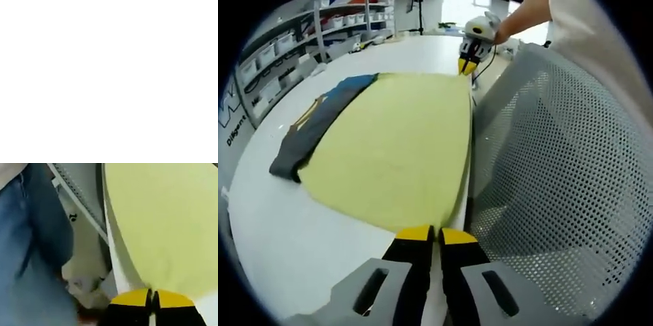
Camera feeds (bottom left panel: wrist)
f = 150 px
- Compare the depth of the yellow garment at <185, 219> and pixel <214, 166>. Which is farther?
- Looking at the yellow garment at <185, 219> and pixel <214, 166>, the one further back is pixel <214, 166>.
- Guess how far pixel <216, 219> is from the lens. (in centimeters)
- Pixel <216, 219> sits 17.2 centimeters from the camera.
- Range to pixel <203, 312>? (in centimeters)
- Pixel <203, 312> appears at a camera distance of 11.5 centimeters.
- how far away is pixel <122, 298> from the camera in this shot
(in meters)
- The range from the camera to pixel <122, 298> is 0.098 meters.
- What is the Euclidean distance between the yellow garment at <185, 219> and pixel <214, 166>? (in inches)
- Measured point to point, the yellow garment at <185, 219> and pixel <214, 166> are 8.5 inches apart.
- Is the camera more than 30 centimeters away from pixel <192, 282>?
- no
